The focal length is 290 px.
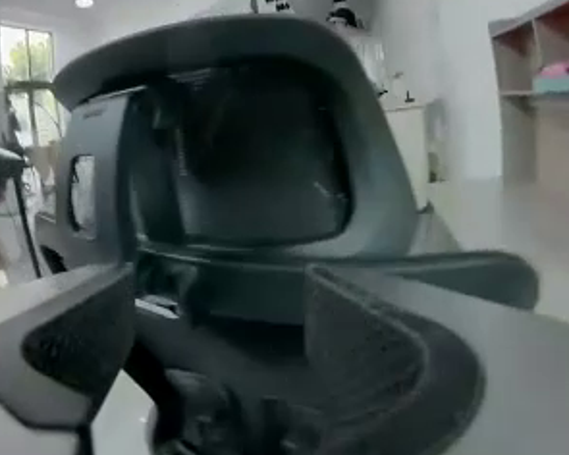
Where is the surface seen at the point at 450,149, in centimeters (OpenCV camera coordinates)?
(121.7, -48.8, 202.5)

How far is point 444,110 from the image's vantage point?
196.9 cm

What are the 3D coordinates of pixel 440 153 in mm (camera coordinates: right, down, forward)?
(1272, -521, 2271)

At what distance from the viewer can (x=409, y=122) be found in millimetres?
1876

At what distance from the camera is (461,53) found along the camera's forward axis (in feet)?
4.626

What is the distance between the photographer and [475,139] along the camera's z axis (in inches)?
60.43

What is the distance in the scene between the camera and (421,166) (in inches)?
77.70

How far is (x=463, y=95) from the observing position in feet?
5.110

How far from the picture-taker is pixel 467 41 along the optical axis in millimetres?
1289

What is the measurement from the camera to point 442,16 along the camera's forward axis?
1.499 metres

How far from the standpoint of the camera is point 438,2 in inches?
58.31
